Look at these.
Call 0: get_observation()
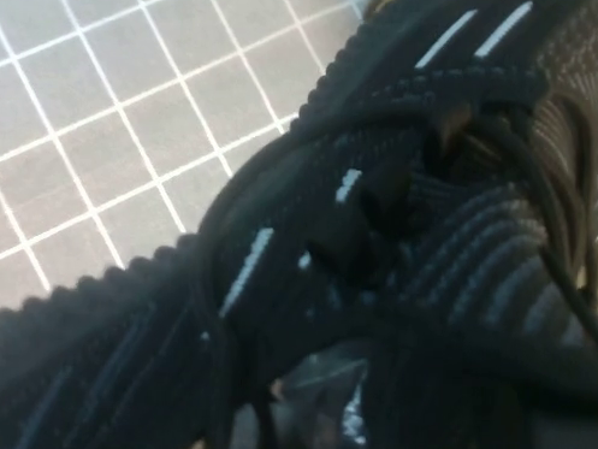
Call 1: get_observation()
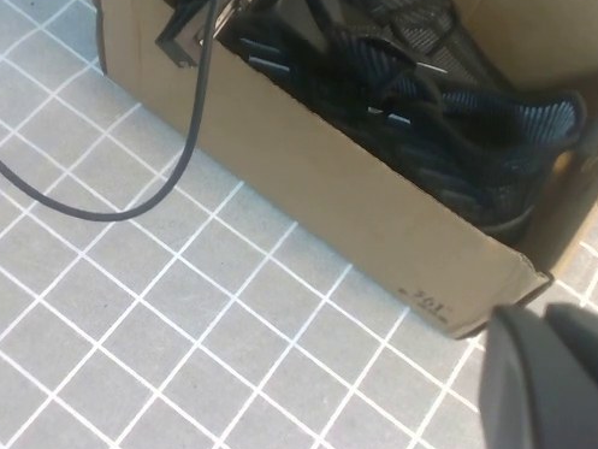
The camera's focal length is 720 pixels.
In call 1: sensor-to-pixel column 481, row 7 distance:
532 mm
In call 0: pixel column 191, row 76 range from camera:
418 mm
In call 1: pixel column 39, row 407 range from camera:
426 mm
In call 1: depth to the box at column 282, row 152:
446 mm
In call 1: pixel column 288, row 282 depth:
489 mm
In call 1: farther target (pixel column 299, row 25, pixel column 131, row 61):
pixel column 131, row 61
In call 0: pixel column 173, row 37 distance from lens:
419 mm
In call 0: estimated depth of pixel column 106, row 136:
402 mm
